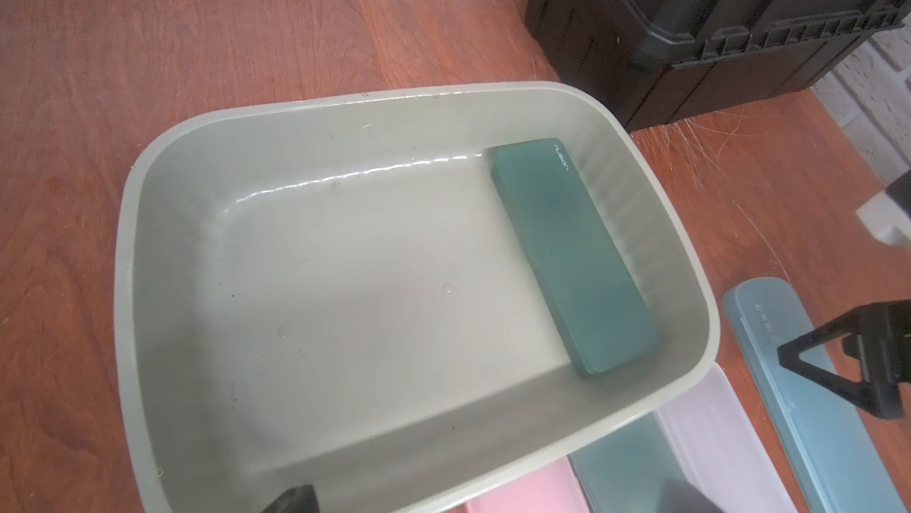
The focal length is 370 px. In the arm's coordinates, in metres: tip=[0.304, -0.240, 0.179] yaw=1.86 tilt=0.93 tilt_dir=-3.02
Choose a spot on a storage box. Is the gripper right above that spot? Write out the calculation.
Storage box: at (126, 268)
Where the gripper would land: (450, 483)
Gap right in the image ≈ -0.176 m
Gap up in the image ≈ 0.097 m
Image right, in the arm's axes = (cos(yaw), sin(yaw)) = (cos(1.86), sin(1.86)) = (-0.285, 0.958)
Image up, in the arm's axes = (-sin(yaw), cos(yaw)) = (-0.958, -0.285)
Move = gap right · image right + gap up · image up = -0.176 · (-0.285, 0.958) + 0.097 · (-0.958, -0.285) = (-0.043, -0.196) m
Target = tip + move = (0.304, -0.240) + (-0.043, -0.196) = (0.261, -0.436) m
Length of the move = √((-0.043)² + (-0.196)²) = 0.201 m
Lined up (within 0.02 m)? 0.201 ≥ 0.02, so no
